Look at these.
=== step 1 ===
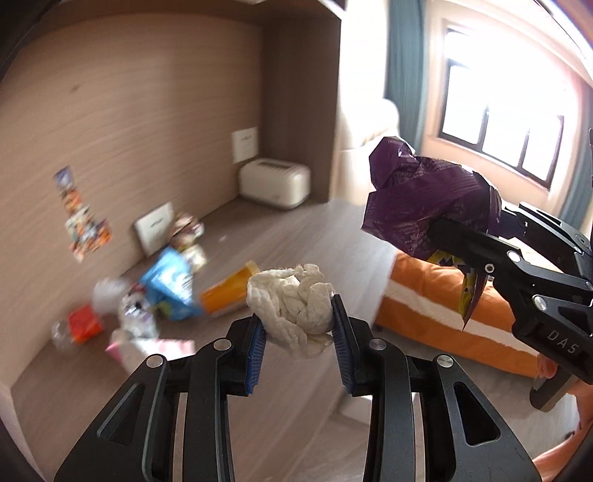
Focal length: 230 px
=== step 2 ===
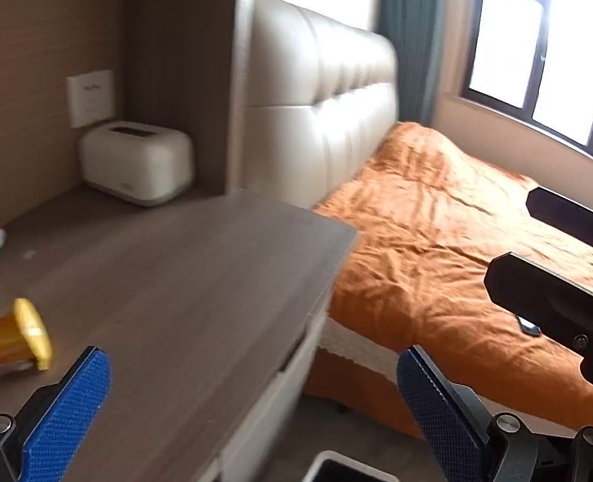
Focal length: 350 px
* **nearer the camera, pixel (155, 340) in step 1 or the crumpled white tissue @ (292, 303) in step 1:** The crumpled white tissue @ (292, 303) in step 1
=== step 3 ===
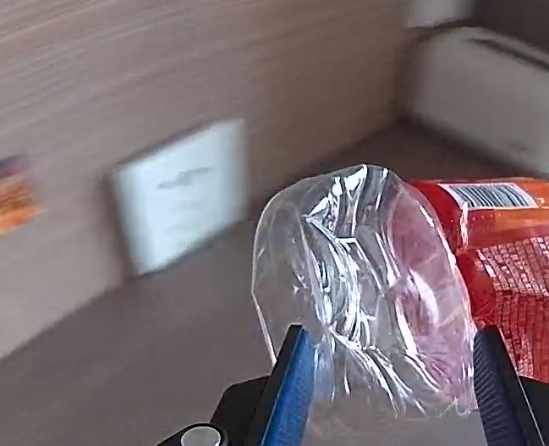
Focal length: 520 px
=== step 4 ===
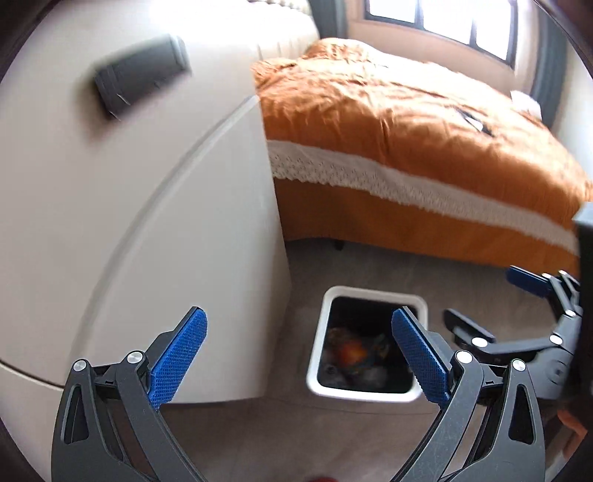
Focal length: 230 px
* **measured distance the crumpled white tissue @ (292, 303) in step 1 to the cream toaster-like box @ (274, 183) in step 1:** 46.7 cm
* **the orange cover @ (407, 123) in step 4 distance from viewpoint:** 39.3 cm
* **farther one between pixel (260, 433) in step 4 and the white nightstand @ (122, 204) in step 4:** Pixel (260, 433) in step 4
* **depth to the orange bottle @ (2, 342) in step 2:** 19.6 cm
